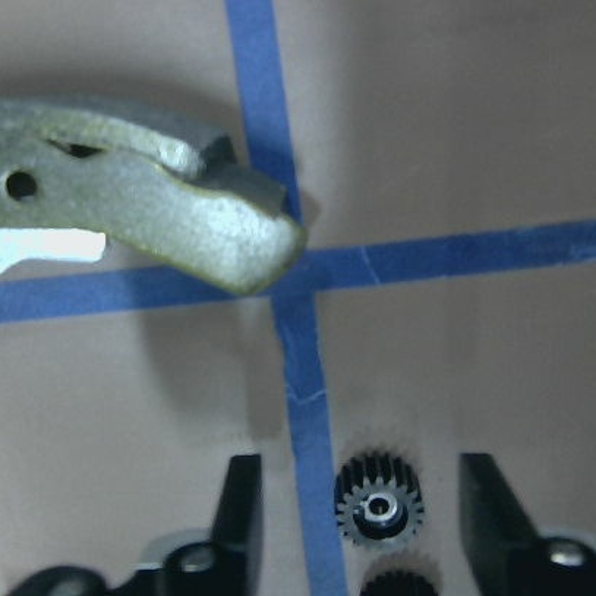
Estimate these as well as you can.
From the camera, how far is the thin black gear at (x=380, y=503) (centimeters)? Measured from the camera, the thin black gear at (x=380, y=503) is 17 cm away.
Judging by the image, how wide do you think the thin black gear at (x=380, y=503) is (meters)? The true width of the thin black gear at (x=380, y=503) is 0.02 m.
